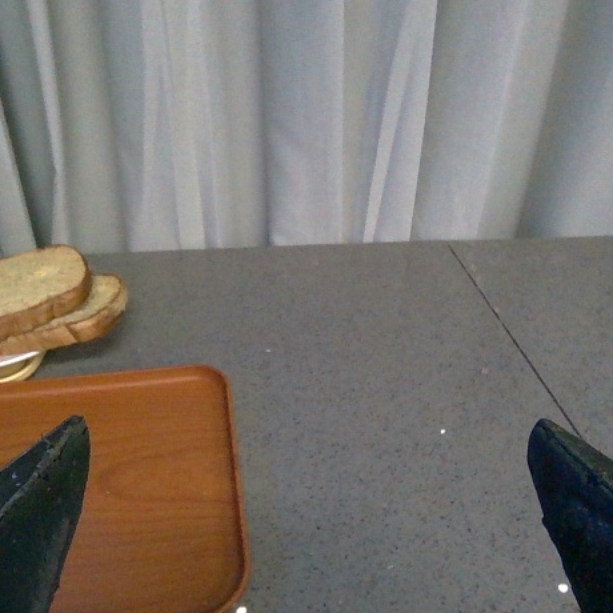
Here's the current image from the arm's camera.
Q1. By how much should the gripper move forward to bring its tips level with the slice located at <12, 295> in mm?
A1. 339

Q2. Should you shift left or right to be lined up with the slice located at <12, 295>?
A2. left

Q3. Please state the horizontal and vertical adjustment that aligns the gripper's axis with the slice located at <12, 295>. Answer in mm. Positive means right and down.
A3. [-235, 151]

